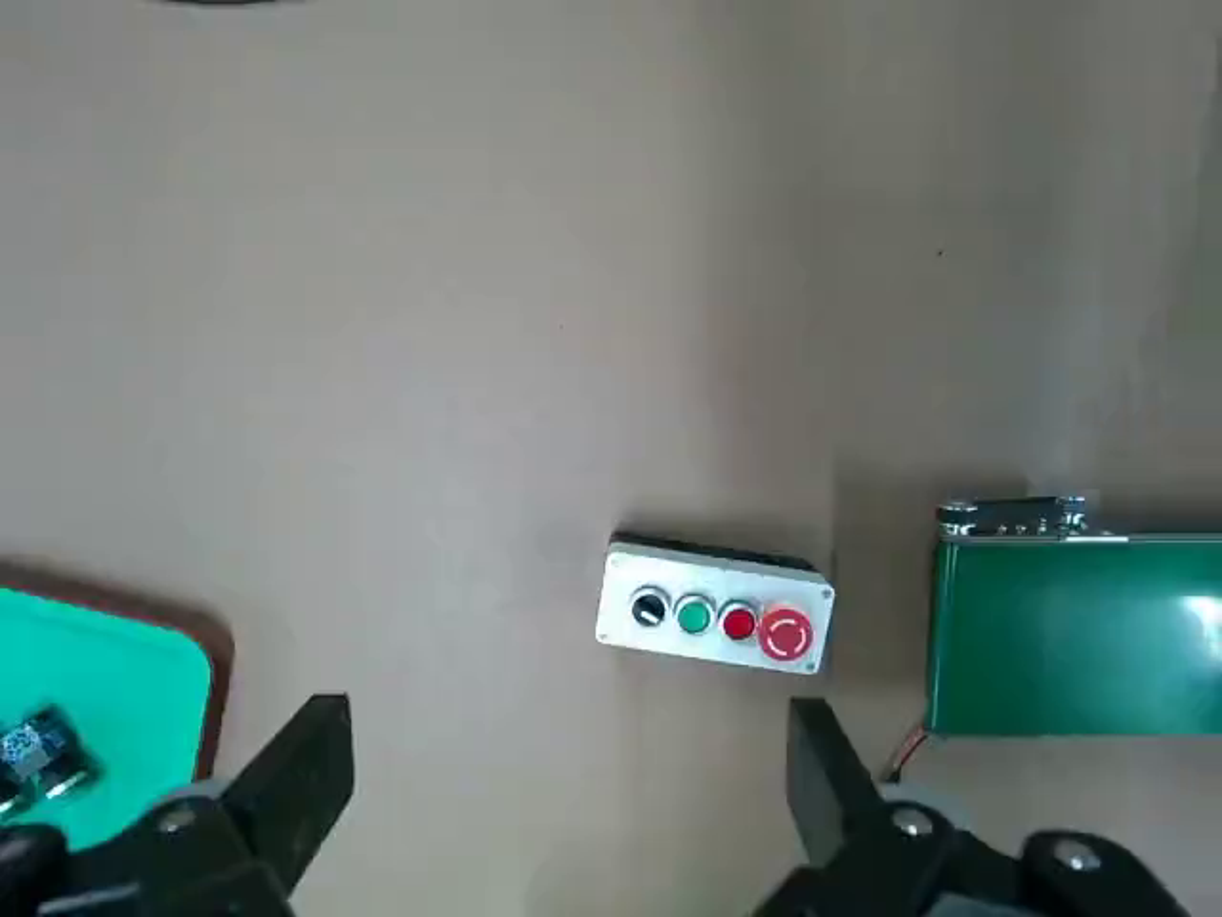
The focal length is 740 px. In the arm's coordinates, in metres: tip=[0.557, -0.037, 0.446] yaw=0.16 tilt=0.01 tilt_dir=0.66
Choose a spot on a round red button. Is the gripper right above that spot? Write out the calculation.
Round red button: at (787, 635)
Going straight down, the gripper lands at: (608, 464)
Offset right in the image ≈ 0.128 m
Offset up in the image ≈ -0.114 m
Image right, in the arm's axes = (cos(yaw), sin(yaw)) = (cos(0.16), sin(0.16)) = (0.987, 0.159)
Image up, in the arm's axes = (-sin(yaw), cos(yaw)) = (-0.159, 0.987)
Move = offset right × image right + offset up × image up = 0.128 × (0.987, 0.159) + (-0.114) × (-0.159, 0.987) = (0.144, -0.092) m
New position = tip + move = (0.557, -0.037) + (0.144, -0.092) = (0.701, -0.129) m
Length of the move = √(0.144² + (-0.092)²) = 0.171 m
Lined up (within 0.02 m)? 0.171 ≥ 0.02, so no
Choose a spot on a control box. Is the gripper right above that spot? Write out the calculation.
Control box: at (676, 597)
Going straight down, the gripper lands at: (608, 464)
Offset right in the image ≈ 0.051 m
Offset up in the image ≈ -0.091 m
Image right, in the arm's axes = (cos(yaw), sin(yaw)) = (cos(0.16), sin(0.16)) = (0.987, 0.159)
Image up, in the arm's axes = (-sin(yaw), cos(yaw)) = (-0.159, 0.987)
Move = offset right × image right + offset up × image up = 0.051 × (0.987, 0.159) + (-0.091) × (-0.159, 0.987) = (0.065, -0.082) m
New position = tip + move = (0.557, -0.037) + (0.065, -0.082) = (0.622, -0.119) m
Length of the move = √(0.065² + (-0.082)²) = 0.105 m
Lined up (within 0.02 m)? 0.105 ≥ 0.02, so no
